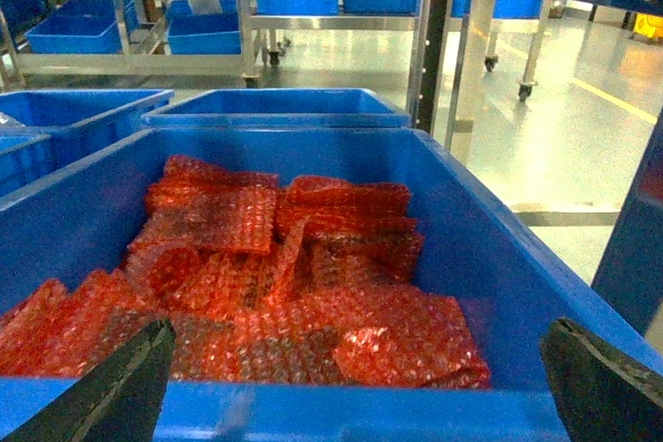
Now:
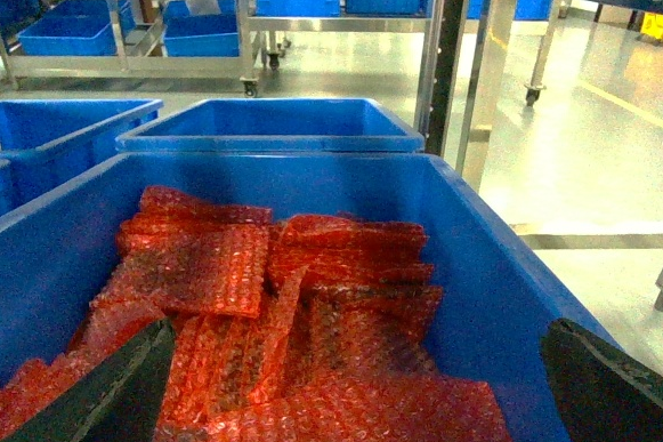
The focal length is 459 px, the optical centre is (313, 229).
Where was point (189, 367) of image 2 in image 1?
[216, 284]
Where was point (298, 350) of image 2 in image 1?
[302, 280]
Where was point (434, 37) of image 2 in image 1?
[422, 29]
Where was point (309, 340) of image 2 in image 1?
[311, 275]
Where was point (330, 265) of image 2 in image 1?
[328, 217]
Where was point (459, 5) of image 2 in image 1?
[444, 2]
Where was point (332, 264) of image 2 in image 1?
[330, 216]
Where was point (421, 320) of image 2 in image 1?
[406, 265]
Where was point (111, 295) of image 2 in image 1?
[145, 239]
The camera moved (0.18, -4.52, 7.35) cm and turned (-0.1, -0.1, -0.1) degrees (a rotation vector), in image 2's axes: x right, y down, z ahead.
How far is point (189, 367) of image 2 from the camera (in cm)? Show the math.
Match in image 1: (216, 284)
Lens distortion: small
Corrected for the turn = (216, 284) rotated by (0.1, 0.1, 0.1) degrees = (217, 283)
Disparity in y = 283 − 367 = -84 px
Pixels from centre = 283 − 229 = 54 px
Depth = (focal length × move down − pixels from centre × move ahead) ÷ disparity = (459 × (-4.52) − 54 × 7.35) ÷ (-84) = (-2074.68 − 396.9) ÷ (-84) = -2471.58 ÷ (-84) = 29.4 cm
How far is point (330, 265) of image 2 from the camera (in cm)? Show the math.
Match in image 1: (328, 217)
Lens distortion: small
Corrected for the turn = (328, 217) rotated by (0.1, 0.1, 0.1) degrees = (329, 216)
Disparity in y = 216 − 265 = -49 px
Pixels from centre = 216 − 229 = -13 px
Depth = (focal length × move down − pixels from centre × move ahead) ÷ disparity = (459 × (-4.52) − (-13) × 7.35) ÷ (-49) = (-2074.68 − (-95.55)) ÷ (-49) = -1979.13 ÷ (-49) = 40.4 cm
